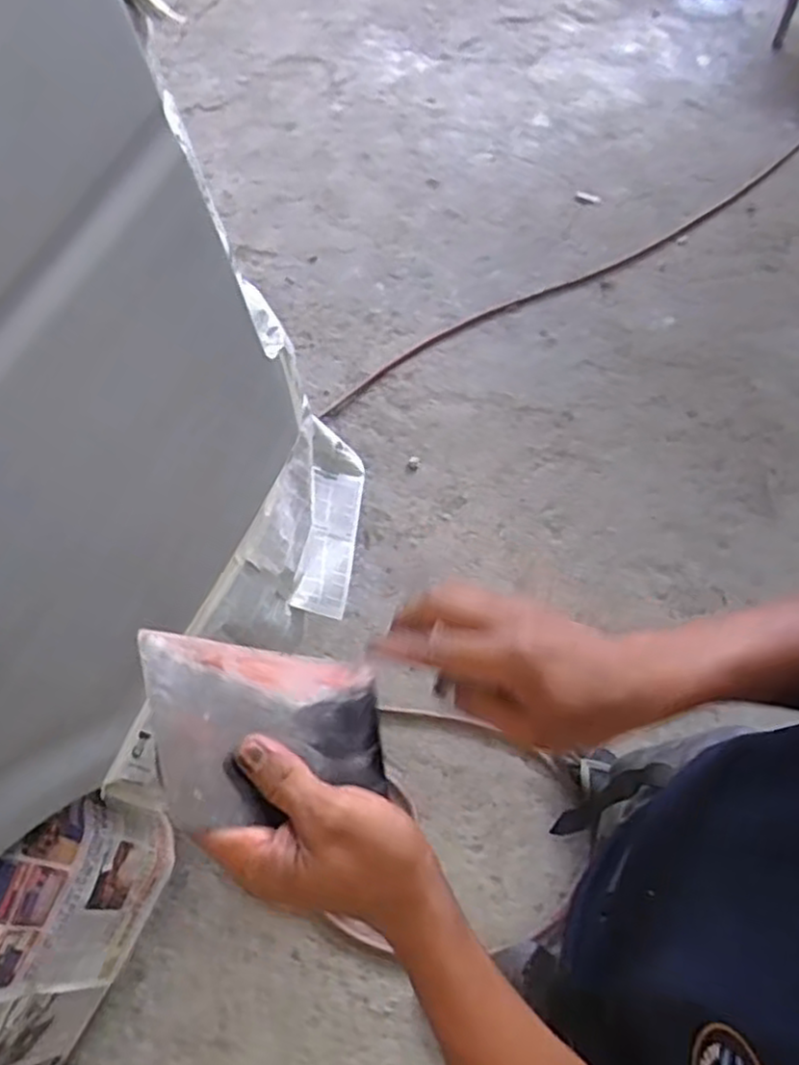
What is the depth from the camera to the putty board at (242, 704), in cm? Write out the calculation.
Opposite edges: (152, 731), (379, 731)
Real span parallel to the image plane ≈ 11.9 cm
Span in the image = 379 − 152 = 227 px
Focal length ≈ 730 px
Distance from the camera = focal length × real span / span in the image = 730 × 11.9 / 227 = 38.3 cm
